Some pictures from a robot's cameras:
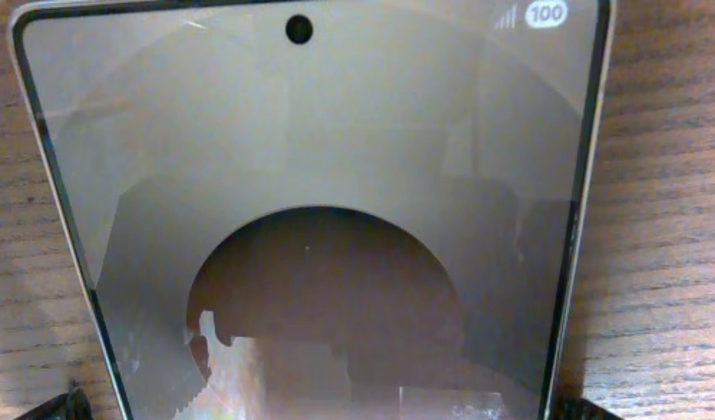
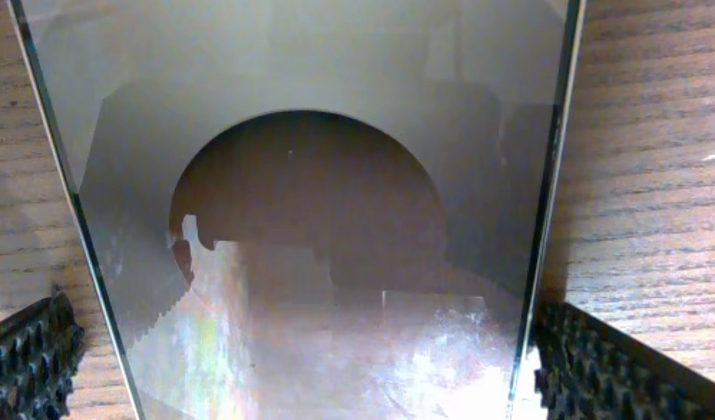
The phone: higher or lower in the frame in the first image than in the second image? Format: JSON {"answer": "lower"}
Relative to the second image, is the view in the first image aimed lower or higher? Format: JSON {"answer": "higher"}
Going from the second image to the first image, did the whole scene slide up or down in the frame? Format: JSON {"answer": "down"}
